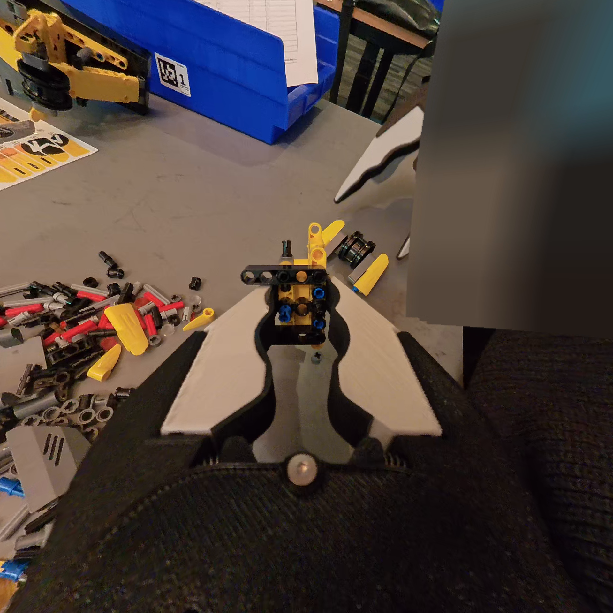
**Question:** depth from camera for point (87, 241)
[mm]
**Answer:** ~197 mm.

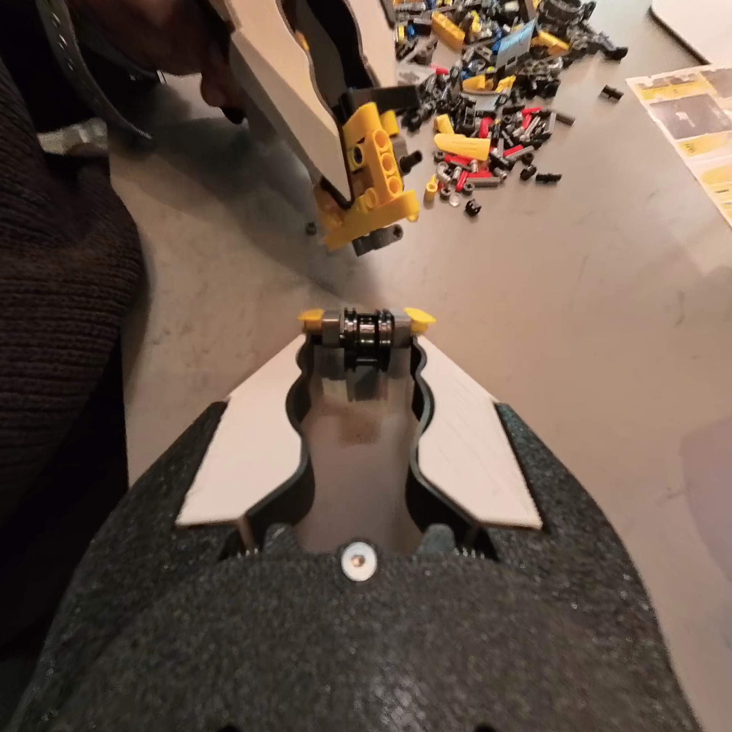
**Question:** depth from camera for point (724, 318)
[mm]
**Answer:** ~187 mm.

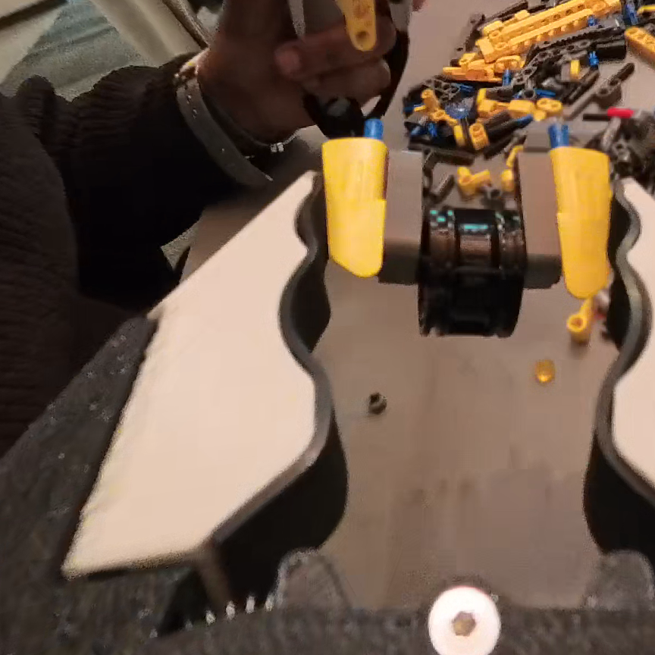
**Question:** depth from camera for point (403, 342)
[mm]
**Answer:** ~260 mm.

